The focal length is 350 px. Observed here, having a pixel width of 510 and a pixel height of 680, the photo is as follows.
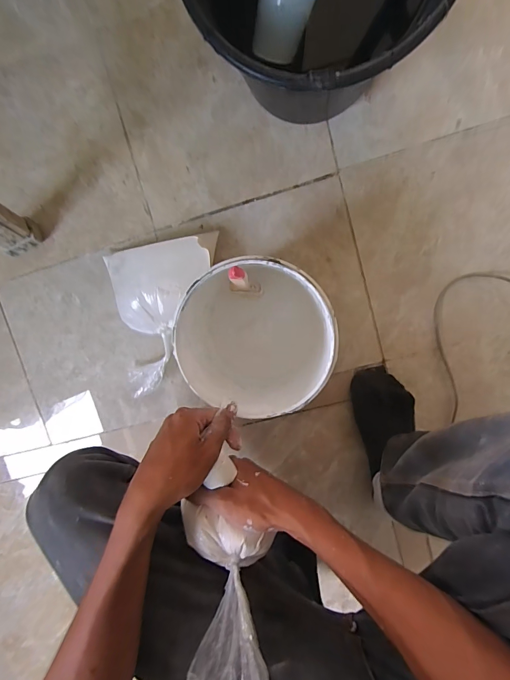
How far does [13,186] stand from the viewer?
53.7cm

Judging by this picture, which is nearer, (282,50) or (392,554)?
(282,50)

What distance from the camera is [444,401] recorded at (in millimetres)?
546

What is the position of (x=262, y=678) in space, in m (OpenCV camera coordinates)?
(0.006, 0.293, 0.300)

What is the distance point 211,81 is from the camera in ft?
1.663

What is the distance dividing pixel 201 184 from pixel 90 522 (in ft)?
1.547

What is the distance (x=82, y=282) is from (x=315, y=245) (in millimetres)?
375

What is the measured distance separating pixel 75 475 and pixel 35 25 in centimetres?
63.8

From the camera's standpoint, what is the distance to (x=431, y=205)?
20.12 inches

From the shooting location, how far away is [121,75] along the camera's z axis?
1.689 ft

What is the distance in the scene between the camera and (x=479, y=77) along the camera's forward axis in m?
0.479

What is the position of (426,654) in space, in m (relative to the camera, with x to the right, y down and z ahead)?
(0.119, 0.219, 0.242)

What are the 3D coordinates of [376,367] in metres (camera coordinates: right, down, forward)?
(0.193, 0.043, 0.553)

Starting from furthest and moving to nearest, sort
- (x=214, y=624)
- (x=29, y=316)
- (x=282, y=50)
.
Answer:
(x=29, y=316) → (x=282, y=50) → (x=214, y=624)

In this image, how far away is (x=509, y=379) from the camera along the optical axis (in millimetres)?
533

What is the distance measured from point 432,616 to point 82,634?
283 mm

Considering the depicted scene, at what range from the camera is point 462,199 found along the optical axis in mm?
509

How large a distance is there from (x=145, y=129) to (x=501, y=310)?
600mm

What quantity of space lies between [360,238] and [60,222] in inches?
18.50

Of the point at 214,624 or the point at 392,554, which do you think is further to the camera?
the point at 392,554

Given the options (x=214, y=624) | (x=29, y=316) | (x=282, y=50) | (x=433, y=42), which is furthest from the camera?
(x=29, y=316)

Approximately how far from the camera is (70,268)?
0.557m

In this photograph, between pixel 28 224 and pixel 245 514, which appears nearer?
pixel 245 514
